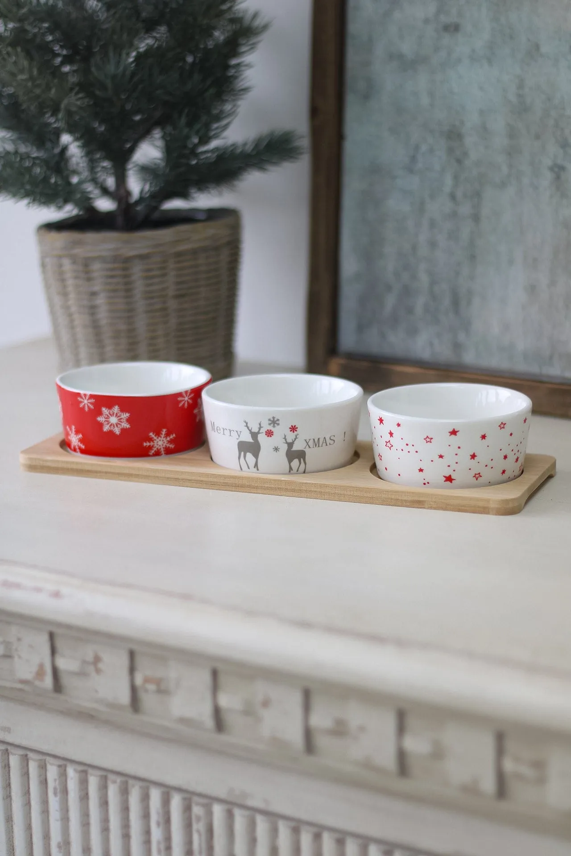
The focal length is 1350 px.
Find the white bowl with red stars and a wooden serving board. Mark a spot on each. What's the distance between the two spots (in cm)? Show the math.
White bowl with red stars: pixel (449, 435), depth ≈ 86.9 cm
Wooden serving board: pixel (294, 485), depth ≈ 91.7 cm
Offset in the image plane ≈ 10.6 cm
Depth offset = 91.7 − 86.9 = 4.8 cm
Distance = √(offset in the image plane² + depth offset²) = √(10.6² + 4.8²) = 11.6 cm
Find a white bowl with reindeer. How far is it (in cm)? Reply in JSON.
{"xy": [283, 422], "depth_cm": 90.3}
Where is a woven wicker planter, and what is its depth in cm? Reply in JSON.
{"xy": [144, 291], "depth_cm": 112.1}
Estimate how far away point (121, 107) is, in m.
1.084
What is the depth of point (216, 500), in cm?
91.6
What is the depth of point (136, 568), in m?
0.811
